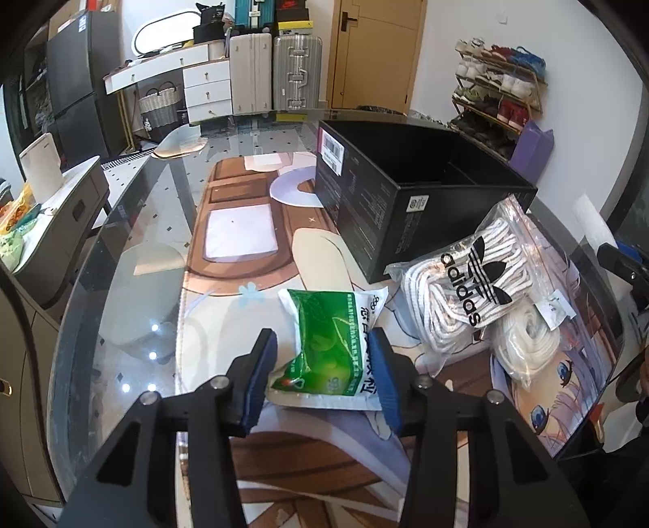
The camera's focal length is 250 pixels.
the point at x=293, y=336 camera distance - 5.9 in
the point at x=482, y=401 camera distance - 2.4 in
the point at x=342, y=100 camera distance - 84.0 in
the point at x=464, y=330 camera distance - 5.2 in
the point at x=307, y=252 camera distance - 7.8 in
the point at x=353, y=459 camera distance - 4.0 in
